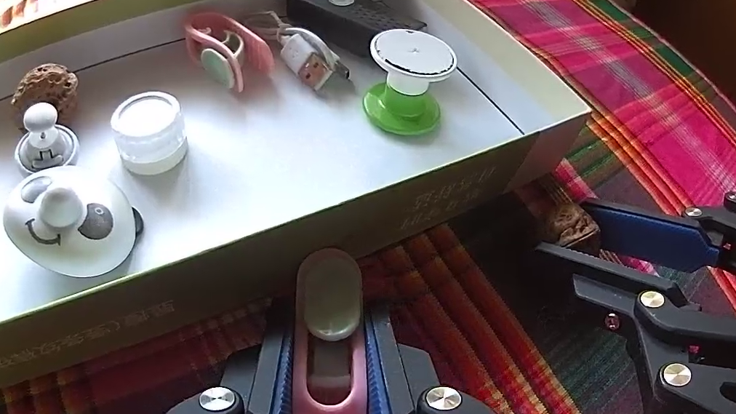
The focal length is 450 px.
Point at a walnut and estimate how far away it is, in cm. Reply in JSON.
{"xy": [49, 83], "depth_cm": 14.5}
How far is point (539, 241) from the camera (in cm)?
13.5
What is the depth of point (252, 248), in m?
0.104
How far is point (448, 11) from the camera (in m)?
0.201
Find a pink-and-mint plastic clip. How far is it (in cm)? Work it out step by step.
Position in the image: (328, 300)
Edge pixels: (294, 344), (364, 344)
Size in the image = 364 - 294 = 70 px
Actual size ≈ 1.7 cm
Distance = focal length × actual size / size in the image = 450 × 1.7 / 70 = 10.9 cm
